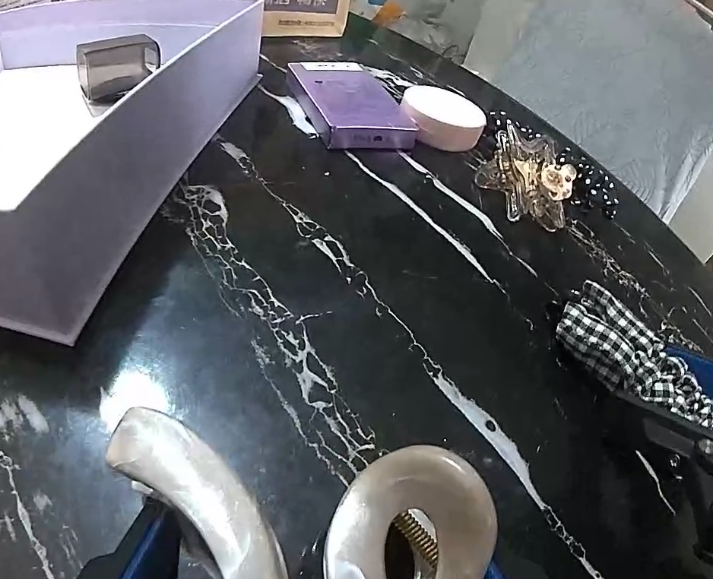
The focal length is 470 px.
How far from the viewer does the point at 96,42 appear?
0.726 ft

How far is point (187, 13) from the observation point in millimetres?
251

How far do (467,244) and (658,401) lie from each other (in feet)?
0.35

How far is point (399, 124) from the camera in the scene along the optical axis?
24.2cm

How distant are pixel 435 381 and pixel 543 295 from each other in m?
0.08

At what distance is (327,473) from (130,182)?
0.407 ft

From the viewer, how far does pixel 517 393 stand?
163 mm

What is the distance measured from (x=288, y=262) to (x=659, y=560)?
0.19 metres

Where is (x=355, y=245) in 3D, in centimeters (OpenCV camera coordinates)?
(0.0, -1.9, 19.3)

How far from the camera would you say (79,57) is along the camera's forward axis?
211 mm

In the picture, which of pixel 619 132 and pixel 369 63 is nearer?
pixel 369 63

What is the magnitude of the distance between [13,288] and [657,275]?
319 millimetres

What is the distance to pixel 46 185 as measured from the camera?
107 mm

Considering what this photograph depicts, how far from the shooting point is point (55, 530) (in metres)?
0.10

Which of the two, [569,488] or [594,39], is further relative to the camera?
[594,39]

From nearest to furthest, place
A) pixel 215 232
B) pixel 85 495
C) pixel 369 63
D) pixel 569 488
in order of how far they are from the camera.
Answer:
pixel 85 495 < pixel 569 488 < pixel 215 232 < pixel 369 63

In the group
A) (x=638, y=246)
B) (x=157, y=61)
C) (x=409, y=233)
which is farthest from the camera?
(x=638, y=246)

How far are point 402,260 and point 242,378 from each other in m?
0.09

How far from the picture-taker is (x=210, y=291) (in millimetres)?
163

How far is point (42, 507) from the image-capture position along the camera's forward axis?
100mm

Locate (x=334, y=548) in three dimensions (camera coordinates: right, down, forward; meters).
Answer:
(-0.004, 0.051, 0.082)

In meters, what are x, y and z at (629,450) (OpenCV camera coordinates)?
(0.112, 0.058, 0.158)
